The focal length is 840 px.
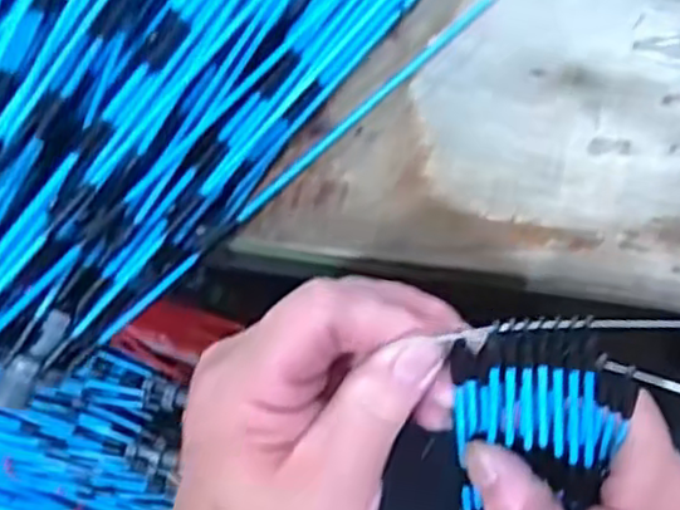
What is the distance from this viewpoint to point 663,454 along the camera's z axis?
251 millimetres

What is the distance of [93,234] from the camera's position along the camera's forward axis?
1.008ft

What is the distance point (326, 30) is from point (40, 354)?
0.507 feet

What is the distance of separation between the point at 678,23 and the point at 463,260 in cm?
13.7

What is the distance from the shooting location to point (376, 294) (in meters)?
0.253

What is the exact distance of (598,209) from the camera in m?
0.314

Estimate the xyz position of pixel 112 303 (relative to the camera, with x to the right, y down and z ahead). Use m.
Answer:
(-0.076, 0.016, 0.324)

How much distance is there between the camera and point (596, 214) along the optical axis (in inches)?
12.36

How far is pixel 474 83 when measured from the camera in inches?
13.53

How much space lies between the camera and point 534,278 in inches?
12.38

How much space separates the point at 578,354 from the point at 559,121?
5.21 inches

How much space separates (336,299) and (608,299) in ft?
0.393

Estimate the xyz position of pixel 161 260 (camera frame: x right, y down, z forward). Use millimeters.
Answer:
(-61, 1, 329)

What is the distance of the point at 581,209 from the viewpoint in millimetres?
316

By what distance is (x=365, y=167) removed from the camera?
34.3 centimetres

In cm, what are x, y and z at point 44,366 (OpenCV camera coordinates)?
(-9.6, 3.7, 32.1)
